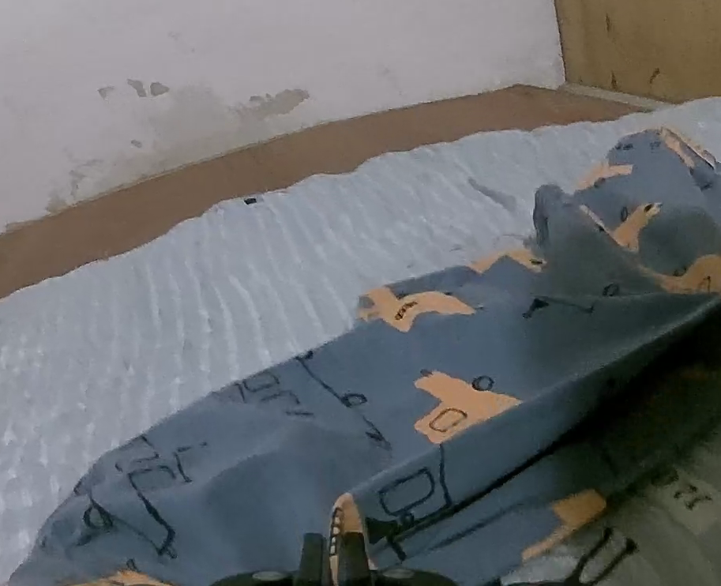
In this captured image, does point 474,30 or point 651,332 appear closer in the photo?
point 651,332

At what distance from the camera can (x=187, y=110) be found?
130.0 cm

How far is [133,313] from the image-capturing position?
444 millimetres

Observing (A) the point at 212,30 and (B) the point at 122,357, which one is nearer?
(B) the point at 122,357

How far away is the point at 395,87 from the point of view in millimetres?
1407

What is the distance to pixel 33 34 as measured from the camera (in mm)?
1117

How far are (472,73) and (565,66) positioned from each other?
0.925 ft

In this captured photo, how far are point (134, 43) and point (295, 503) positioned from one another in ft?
4.281

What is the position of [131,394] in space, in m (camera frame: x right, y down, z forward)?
(-0.139, 0.058, 0.334)

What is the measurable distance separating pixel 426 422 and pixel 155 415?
0.512 feet

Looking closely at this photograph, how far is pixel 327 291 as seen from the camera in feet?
1.328

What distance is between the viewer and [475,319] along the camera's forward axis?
28.3cm

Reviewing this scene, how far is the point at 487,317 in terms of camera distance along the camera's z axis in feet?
0.917

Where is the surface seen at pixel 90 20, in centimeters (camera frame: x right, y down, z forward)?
(-59.9, -66.1, 115.1)

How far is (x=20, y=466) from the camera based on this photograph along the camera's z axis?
288 mm

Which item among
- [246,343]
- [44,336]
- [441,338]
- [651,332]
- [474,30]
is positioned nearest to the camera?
[651,332]

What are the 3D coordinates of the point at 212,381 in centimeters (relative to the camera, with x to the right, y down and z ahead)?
(-8.4, 4.9, 32.5)

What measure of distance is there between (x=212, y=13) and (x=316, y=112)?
352 mm

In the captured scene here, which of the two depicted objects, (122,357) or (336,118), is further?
(336,118)

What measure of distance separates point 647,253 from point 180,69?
1213mm

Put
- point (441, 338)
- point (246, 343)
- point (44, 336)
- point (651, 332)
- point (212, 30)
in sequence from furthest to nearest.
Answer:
1. point (212, 30)
2. point (44, 336)
3. point (246, 343)
4. point (441, 338)
5. point (651, 332)

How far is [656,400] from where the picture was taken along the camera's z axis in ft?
0.698

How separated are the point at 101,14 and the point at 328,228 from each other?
104.3 centimetres
